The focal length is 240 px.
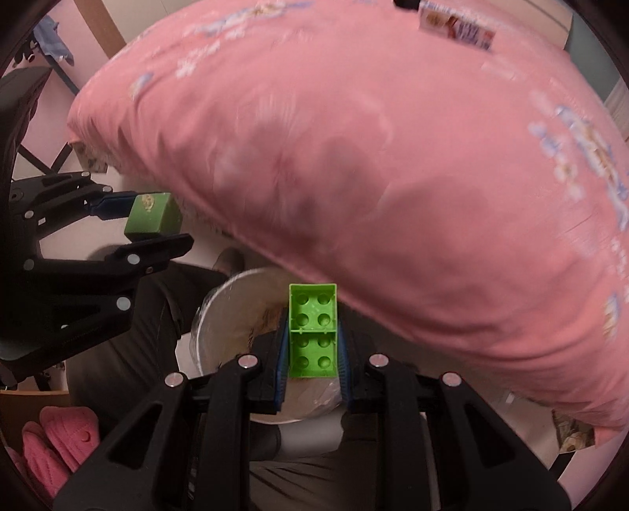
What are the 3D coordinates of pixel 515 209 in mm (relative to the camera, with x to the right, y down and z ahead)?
(130, -31, 111)

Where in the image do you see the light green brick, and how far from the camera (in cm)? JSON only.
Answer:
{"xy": [313, 330], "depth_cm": 10.4}

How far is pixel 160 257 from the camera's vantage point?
12.0 centimetres

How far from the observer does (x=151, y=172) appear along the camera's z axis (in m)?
0.238

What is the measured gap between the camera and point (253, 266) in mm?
673

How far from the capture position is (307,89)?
0.145 m

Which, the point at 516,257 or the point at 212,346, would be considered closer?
the point at 516,257

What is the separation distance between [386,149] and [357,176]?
0.084 ft

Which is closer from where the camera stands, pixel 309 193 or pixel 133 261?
pixel 133 261

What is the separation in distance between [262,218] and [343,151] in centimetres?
9.4

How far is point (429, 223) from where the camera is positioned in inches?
5.24

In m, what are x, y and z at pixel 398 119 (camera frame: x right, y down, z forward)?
(0.056, -0.090, 0.131)

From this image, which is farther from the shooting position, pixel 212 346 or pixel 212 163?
pixel 212 346

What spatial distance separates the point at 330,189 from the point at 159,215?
110mm

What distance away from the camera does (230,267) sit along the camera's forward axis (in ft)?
2.071

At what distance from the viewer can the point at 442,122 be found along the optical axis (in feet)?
0.416

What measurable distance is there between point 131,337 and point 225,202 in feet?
0.677

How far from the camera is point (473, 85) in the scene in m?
0.139
